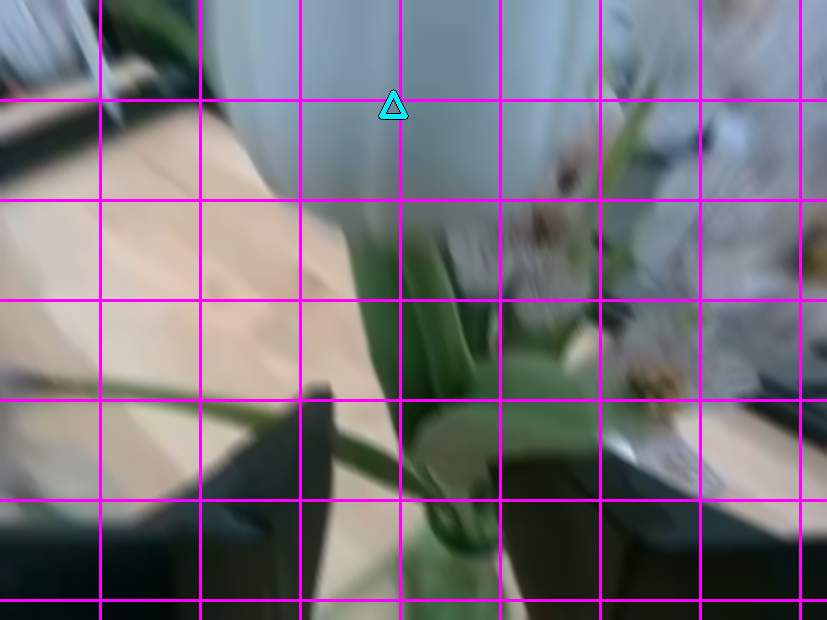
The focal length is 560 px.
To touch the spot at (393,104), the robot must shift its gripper 0.3 inches left, 2.2 inches up and 1.2 inches back.
